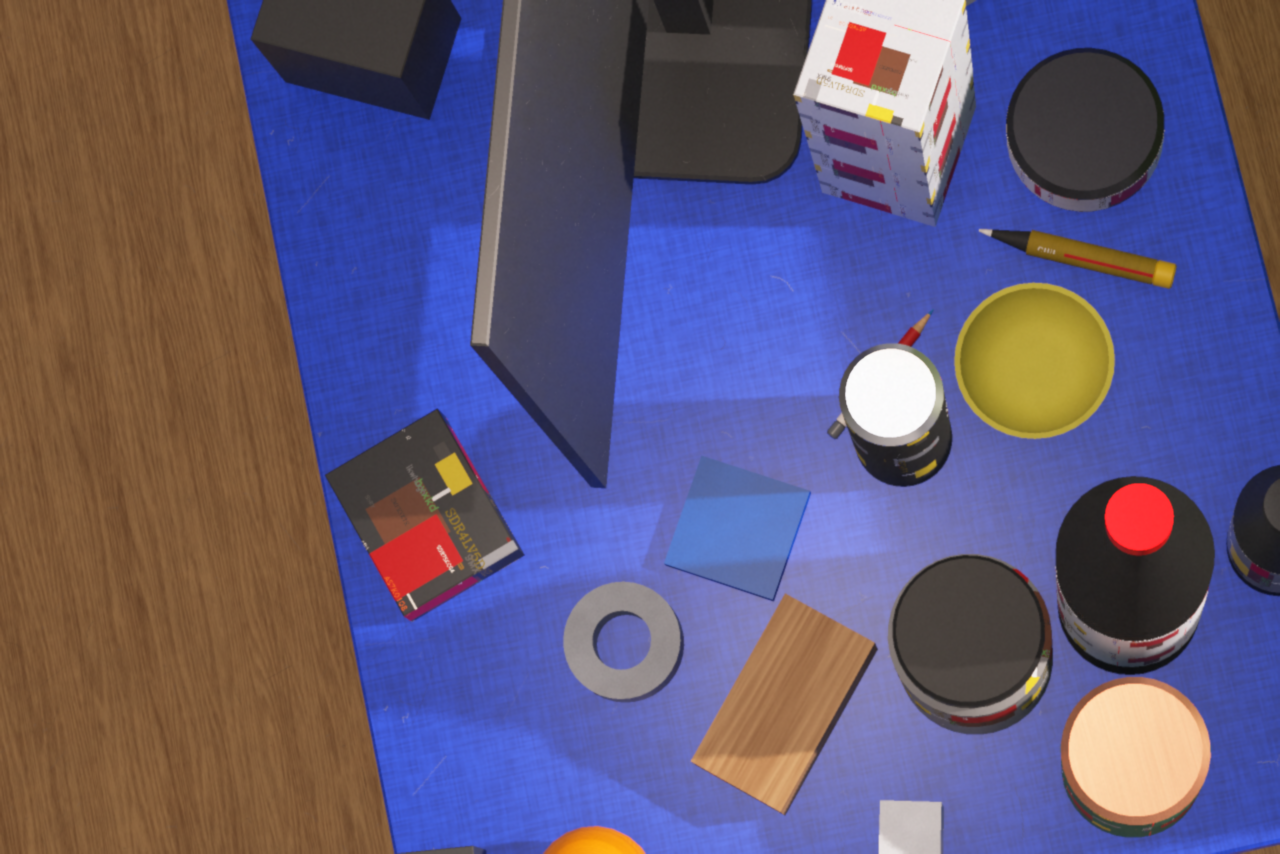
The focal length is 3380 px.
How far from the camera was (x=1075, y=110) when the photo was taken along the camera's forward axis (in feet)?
5.976

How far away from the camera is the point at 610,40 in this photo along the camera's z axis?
5.567ft

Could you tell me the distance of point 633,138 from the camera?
1796 millimetres

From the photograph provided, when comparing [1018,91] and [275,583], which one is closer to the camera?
[1018,91]

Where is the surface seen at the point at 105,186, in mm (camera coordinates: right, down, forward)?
(-460, -207, 2904)

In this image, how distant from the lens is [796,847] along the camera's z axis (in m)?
1.804

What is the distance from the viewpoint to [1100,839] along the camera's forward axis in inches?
70.25

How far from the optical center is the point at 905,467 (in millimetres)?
1768

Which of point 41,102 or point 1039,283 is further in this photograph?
point 41,102

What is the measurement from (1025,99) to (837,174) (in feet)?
0.366

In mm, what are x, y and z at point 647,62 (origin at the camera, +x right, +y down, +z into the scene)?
(4, -203, 1883)

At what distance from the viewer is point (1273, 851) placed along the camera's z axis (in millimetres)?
2679

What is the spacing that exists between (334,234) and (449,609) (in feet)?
0.734

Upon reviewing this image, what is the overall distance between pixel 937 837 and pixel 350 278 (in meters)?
0.455

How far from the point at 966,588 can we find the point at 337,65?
0.453m

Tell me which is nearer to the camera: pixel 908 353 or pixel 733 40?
pixel 908 353

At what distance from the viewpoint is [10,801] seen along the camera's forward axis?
9.240ft

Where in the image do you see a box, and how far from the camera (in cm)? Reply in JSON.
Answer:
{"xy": [424, 515], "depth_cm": 183.6}
